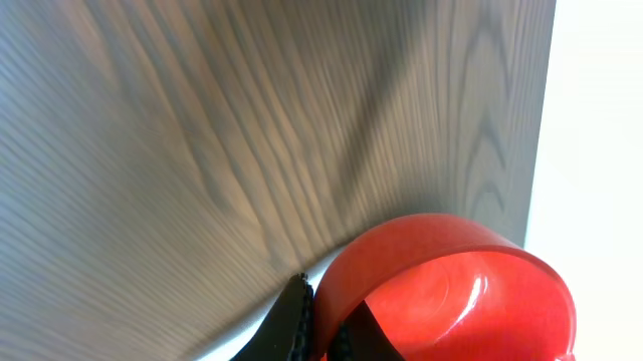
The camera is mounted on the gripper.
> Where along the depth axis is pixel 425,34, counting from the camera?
It's 235 millimetres away.
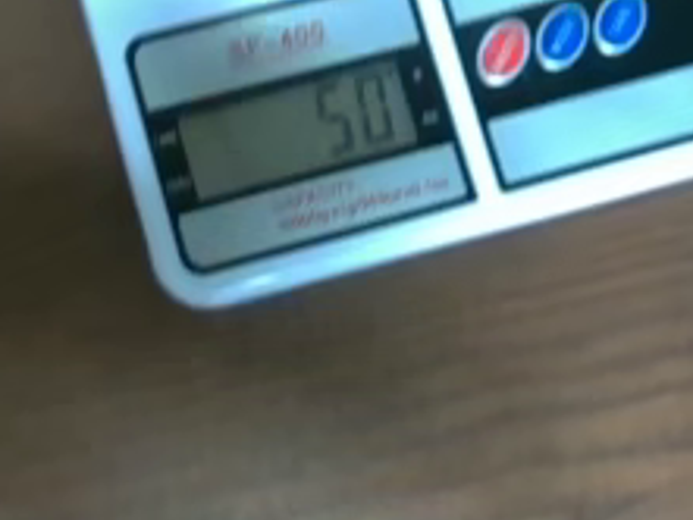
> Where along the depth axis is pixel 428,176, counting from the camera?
It's 232 millimetres away.
